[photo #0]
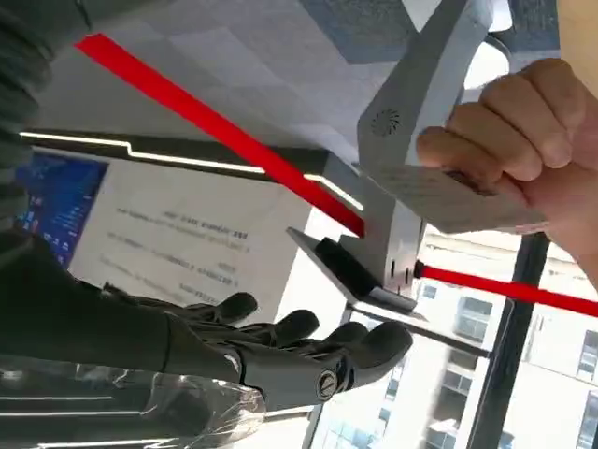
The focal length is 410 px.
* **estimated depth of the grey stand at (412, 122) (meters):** 1.10
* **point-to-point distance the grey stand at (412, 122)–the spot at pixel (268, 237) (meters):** 2.02
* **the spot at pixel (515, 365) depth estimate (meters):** 2.82
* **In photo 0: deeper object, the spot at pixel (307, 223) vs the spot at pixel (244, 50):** spot at pixel (307, 223)
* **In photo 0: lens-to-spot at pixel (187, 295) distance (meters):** 3.20
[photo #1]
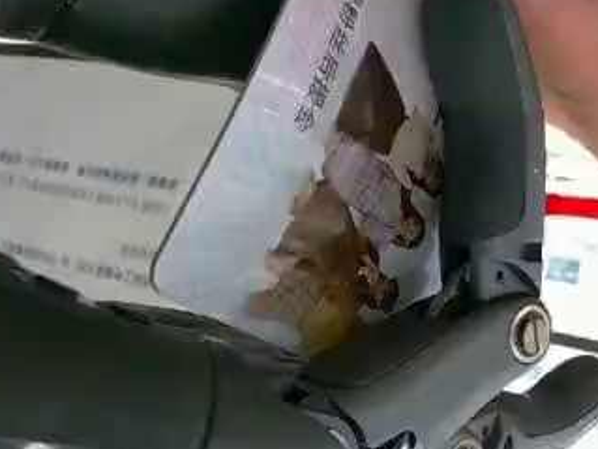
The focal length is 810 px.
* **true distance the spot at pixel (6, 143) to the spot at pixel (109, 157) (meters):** 0.54
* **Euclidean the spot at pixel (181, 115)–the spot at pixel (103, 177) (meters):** 0.39
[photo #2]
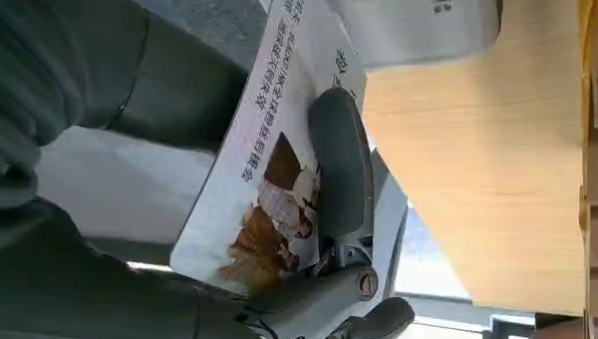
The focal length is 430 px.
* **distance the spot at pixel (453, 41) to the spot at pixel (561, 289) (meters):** 0.36
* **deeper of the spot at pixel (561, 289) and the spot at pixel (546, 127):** spot at pixel (561, 289)
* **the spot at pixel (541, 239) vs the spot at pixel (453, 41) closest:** spot at pixel (453, 41)
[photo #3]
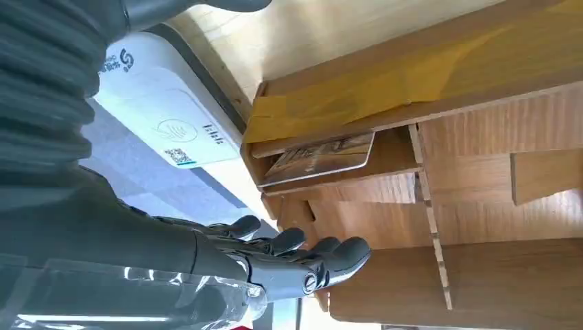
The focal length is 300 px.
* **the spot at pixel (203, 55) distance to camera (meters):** 0.21
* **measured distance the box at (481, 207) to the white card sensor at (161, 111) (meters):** 0.24
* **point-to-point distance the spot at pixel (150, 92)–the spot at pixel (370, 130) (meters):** 0.15
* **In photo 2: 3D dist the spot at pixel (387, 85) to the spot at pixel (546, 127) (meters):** 0.09
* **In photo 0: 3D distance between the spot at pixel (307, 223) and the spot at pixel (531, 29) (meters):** 1.85
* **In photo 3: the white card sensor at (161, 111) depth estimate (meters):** 0.22
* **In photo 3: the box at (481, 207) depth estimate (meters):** 0.21
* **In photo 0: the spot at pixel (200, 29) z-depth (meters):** 1.98
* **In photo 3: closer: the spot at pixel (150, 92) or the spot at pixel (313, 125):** spot at pixel (313, 125)
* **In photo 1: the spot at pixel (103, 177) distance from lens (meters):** 3.35
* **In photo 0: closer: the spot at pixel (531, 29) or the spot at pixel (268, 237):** spot at pixel (531, 29)
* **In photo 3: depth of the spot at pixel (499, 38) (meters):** 0.15
